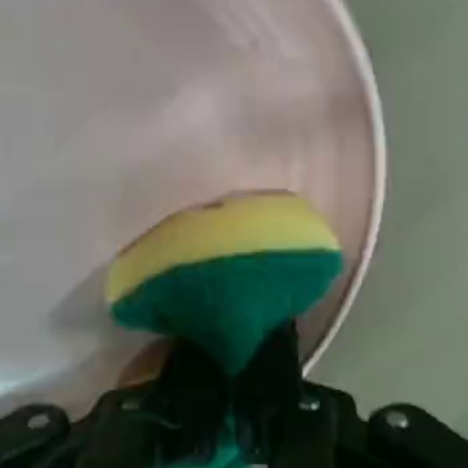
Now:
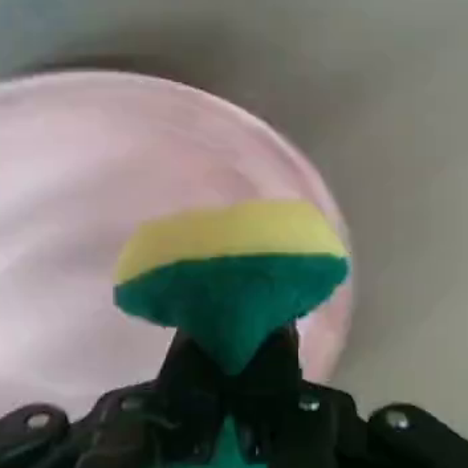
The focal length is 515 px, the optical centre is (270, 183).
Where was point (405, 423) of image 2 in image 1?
on the gripper
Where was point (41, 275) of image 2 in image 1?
out of view
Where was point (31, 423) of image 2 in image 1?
on the gripper
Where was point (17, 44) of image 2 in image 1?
out of view
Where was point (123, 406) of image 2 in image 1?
on the gripper
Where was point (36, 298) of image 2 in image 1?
out of view
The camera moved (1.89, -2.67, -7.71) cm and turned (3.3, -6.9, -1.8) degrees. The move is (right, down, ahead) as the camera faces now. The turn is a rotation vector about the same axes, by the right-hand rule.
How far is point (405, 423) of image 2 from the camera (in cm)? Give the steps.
Match in image 1: it moves with the camera, so can't triangulate
Depth ≈ 9.7 cm
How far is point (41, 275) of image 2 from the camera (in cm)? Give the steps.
Match in image 1: out of view, so can't triangulate
Depth ≈ 20.6 cm
